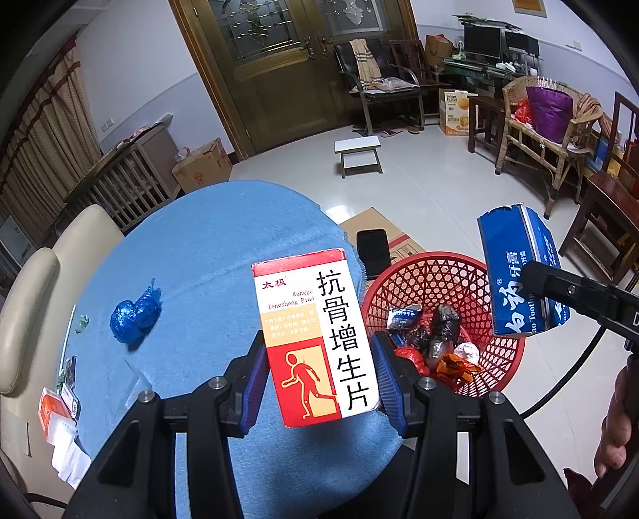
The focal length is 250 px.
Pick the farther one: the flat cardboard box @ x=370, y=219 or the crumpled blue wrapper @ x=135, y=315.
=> The flat cardboard box
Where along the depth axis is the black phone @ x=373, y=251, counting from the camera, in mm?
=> 537 mm
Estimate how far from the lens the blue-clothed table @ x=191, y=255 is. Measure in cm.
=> 42.7 cm
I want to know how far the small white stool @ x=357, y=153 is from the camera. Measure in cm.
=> 145.3 cm
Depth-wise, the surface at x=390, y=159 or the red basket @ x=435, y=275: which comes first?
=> The red basket @ x=435, y=275
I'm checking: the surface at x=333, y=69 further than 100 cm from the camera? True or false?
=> True
